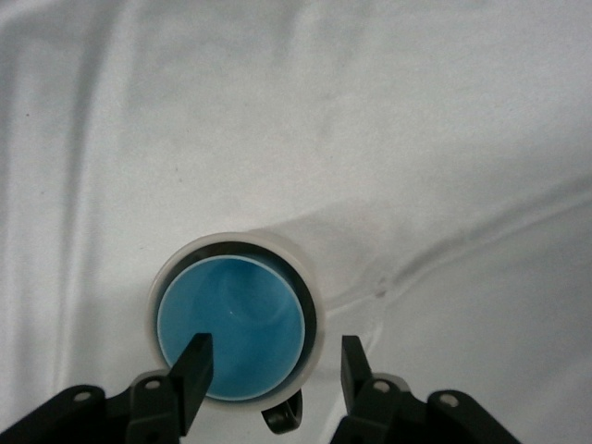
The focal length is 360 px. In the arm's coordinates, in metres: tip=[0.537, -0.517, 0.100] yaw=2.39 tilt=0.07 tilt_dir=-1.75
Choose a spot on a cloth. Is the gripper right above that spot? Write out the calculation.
Cloth: at (408, 138)
Spot straight below the gripper: (289, 311)
Offset right in the picture ≈ 0.087 m
Offset up in the picture ≈ 0.122 m
Picture right, in the arm's axes = (cos(yaw), sin(yaw)) = (cos(2.39), sin(2.39)) = (-0.731, 0.683)
Picture up, in the arm's axes = (-sin(yaw), cos(yaw)) = (-0.683, -0.731)
Move = offset right * picture right + offset up * picture up = 0.087 * (-0.731, 0.683) + 0.122 * (-0.683, -0.731) = (-0.147, -0.030) m
New position = tip + move = (0.537, -0.517) + (-0.147, -0.030) = (0.390, -0.547) m
Distance to move = sqrt((-0.147)^2 + (-0.030)^2) = 0.150 m
Lined up (within 0.02 m)? 0.150 >= 0.02, so no
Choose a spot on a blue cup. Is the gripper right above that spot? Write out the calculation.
Blue cup: at (239, 287)
Spot straight below the gripper: (289, 311)
Offset right in the picture ≈ -0.038 m
Offset up in the picture ≈ 0.015 m
Picture right, in the arm's axes = (cos(yaw), sin(yaw)) = (cos(2.39), sin(2.39)) = (-0.731, 0.683)
Picture up, in the arm's axes = (-sin(yaw), cos(yaw)) = (-0.683, -0.731)
Move = offset right * picture right + offset up * picture up = -0.038 * (-0.731, 0.683) + 0.015 * (-0.683, -0.731) = (0.018, -0.037) m
New position = tip + move = (0.537, -0.517) + (0.018, -0.037) = (0.555, -0.554) m
Distance to move = sqrt(0.018^2 + (-0.037)^2) = 0.041 m
Lined up (within 0.02 m)? 0.041 >= 0.02, so no
